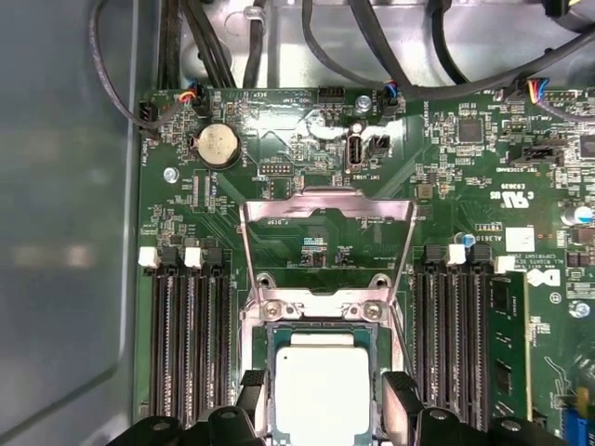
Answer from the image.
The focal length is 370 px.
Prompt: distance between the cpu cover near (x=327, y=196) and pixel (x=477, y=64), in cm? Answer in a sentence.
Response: That's roughly 10.9 cm.

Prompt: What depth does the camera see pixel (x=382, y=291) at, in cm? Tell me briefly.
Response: 16.9 cm or so.

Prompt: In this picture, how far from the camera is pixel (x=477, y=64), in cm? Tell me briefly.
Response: Close to 19.4 cm.

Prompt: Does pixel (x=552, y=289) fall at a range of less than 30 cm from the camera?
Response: yep

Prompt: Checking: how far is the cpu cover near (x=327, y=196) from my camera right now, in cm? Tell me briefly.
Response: 17.8 cm or so.

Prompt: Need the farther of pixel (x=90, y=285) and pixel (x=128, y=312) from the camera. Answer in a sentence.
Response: Pixel (x=128, y=312) is farther.

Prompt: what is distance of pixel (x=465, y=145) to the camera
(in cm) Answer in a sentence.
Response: The camera is 17.8 cm from pixel (x=465, y=145).

